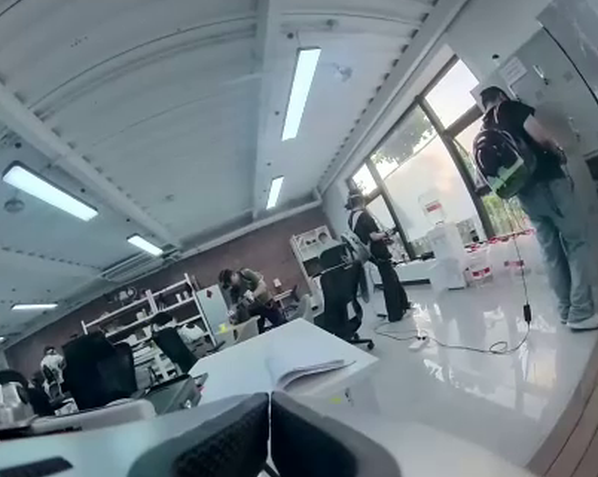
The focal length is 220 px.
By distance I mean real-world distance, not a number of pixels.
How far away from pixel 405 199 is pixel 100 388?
450.4cm

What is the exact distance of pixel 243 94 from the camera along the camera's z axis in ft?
6.923

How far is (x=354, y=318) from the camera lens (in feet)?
6.390

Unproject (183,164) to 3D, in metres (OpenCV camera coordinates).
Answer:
(-1.418, -0.990, 2.629)

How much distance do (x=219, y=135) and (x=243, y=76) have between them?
91.2cm

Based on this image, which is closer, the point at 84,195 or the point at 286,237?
the point at 84,195

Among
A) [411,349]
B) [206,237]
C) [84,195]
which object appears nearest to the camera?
[411,349]

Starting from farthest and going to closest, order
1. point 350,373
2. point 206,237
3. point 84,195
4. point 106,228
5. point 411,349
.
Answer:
point 206,237
point 106,228
point 84,195
point 411,349
point 350,373

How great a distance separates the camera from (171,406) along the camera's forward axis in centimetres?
33.1

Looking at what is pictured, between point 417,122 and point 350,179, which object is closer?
point 417,122

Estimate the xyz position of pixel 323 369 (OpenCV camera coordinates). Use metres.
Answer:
(0.054, 0.253, 0.393)

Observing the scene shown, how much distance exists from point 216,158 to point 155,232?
1.797 metres

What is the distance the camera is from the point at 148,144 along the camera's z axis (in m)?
2.016

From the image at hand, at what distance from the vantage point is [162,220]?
3555 mm

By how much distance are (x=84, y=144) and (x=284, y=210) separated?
393.1 cm

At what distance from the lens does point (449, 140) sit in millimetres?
2716

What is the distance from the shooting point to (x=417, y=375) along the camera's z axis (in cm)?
129.6

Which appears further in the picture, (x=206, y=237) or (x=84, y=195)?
(x=206, y=237)

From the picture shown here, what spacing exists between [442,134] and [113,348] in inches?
159.09

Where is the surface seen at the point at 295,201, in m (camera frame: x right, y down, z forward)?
(-0.078, -0.846, 5.169)

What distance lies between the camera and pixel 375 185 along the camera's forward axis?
14.177ft

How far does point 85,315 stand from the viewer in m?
3.355

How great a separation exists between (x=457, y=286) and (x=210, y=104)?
11.132ft
